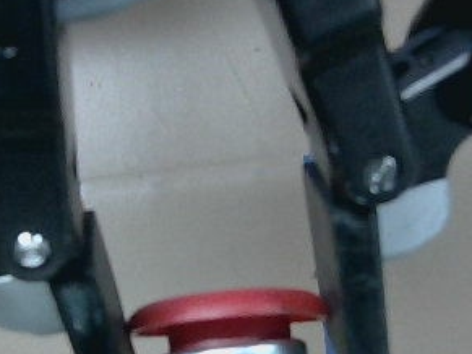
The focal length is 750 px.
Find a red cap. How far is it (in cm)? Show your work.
Position in the image: (211, 319)
Edge pixels: (132, 330), (325, 305)
Span in pixels = sqrt((325 - 132)**2 + (330 - 305)**2) = 195 px
Real span ~ 3.5 cm
Distance from the camera = focal length * real span / span in pixels = 750 * 3.5 / 195 = 13.5 cm
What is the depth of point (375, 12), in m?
0.10
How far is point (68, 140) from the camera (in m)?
0.11
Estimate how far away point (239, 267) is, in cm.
43.2
